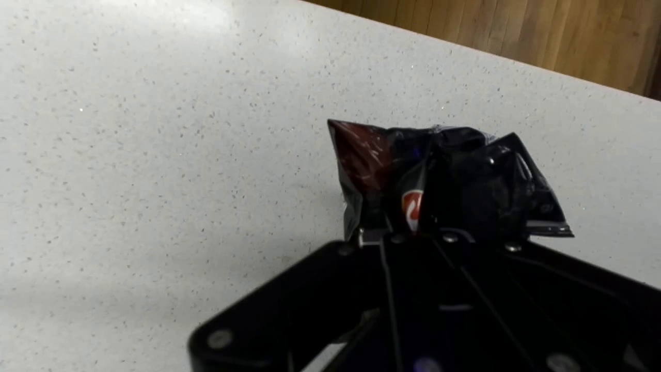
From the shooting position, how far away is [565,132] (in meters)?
0.410

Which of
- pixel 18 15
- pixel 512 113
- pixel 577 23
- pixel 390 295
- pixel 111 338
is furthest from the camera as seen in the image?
pixel 577 23

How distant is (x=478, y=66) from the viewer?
14.80 inches

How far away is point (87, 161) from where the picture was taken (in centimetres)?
30.9

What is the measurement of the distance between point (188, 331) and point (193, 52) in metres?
0.248

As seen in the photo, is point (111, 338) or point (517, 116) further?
point (517, 116)

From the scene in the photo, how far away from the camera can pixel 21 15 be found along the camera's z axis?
0.934 feet

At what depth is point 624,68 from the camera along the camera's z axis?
136.0 centimetres

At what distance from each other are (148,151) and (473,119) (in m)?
0.307

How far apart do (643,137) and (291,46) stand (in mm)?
409

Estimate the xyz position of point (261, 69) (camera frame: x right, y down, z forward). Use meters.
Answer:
(-0.063, -0.102, 0.330)

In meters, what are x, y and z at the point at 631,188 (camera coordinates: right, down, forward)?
(0.346, 0.003, 0.440)

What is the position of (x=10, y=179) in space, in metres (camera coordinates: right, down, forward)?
(-0.254, -0.006, 0.299)

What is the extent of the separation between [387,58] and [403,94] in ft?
0.122

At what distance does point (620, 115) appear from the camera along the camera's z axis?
422 millimetres

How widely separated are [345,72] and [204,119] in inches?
5.21

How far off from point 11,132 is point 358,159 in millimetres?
294

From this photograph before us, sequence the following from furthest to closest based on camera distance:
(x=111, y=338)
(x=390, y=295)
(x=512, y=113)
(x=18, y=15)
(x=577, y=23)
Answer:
(x=577, y=23) → (x=512, y=113) → (x=111, y=338) → (x=18, y=15) → (x=390, y=295)

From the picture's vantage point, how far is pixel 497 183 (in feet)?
0.513

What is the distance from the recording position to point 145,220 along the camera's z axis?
32.6 centimetres

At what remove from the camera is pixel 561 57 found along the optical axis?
129.6 centimetres

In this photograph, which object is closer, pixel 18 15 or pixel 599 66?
pixel 18 15
